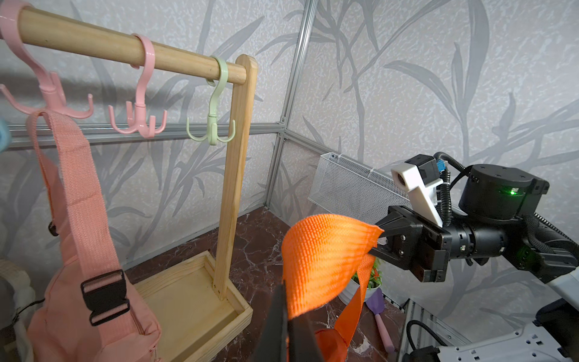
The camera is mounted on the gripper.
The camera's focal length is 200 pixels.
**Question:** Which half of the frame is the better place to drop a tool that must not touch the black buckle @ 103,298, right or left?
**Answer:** Right

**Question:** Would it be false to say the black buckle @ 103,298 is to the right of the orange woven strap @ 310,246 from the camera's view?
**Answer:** Yes

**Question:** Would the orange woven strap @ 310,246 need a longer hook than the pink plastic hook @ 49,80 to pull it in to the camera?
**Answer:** No

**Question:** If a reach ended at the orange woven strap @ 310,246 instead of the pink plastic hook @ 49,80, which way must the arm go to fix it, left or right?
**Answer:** Left

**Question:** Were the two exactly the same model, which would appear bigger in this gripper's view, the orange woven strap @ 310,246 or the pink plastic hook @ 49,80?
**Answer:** The orange woven strap

